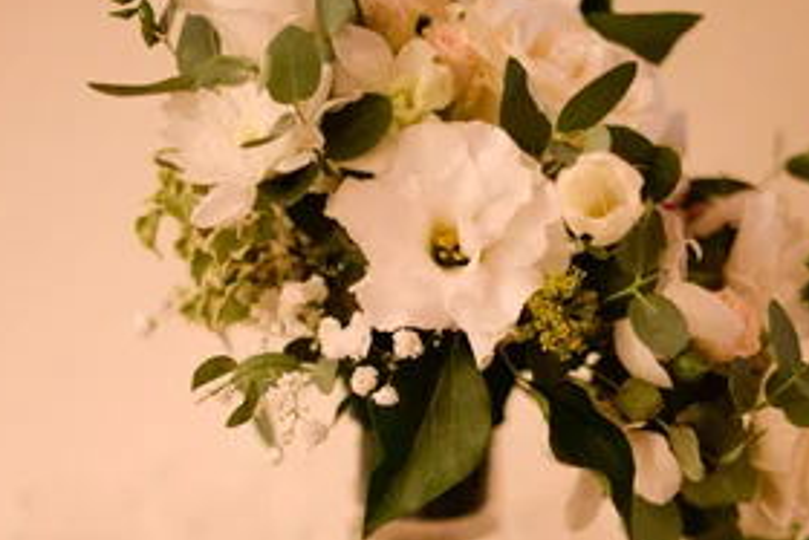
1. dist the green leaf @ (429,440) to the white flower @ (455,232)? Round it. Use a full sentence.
The straight-line distance between the green leaf @ (429,440) and the white flower @ (455,232) is 8 cm.
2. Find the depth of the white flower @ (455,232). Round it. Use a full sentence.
The white flower @ (455,232) lies at roughly 100 cm from the camera.
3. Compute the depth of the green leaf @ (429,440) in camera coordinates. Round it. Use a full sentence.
The estimated depth of the green leaf @ (429,440) from the camera is 103 cm.
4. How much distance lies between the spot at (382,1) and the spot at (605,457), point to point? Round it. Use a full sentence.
A straight line from the spot at (382,1) to the spot at (605,457) would be 18 cm long.
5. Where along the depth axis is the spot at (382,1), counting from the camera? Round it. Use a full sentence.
From the look of it, the spot at (382,1) is 103 cm from the camera.
